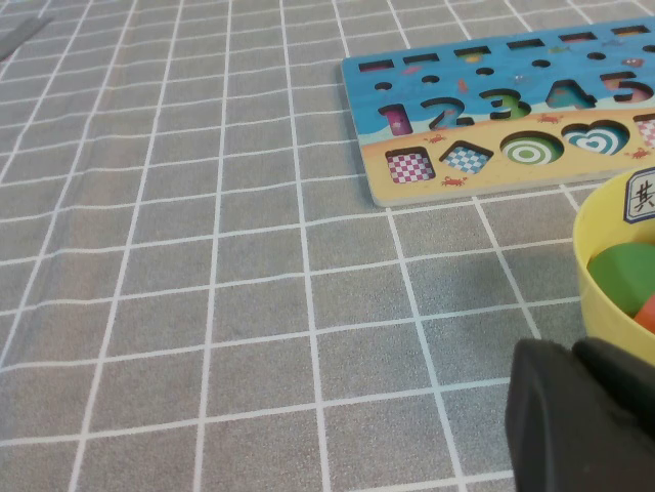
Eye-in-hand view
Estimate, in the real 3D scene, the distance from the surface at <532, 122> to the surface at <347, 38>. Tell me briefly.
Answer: Around 219 millimetres.
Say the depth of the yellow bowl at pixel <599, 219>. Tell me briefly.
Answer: Around 272 millimetres.
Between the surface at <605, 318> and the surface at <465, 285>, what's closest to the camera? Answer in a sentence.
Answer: Pretty sure it's the surface at <605, 318>.
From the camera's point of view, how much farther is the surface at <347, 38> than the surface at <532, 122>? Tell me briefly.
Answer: Something like 151 millimetres.
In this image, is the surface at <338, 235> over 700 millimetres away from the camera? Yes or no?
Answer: no
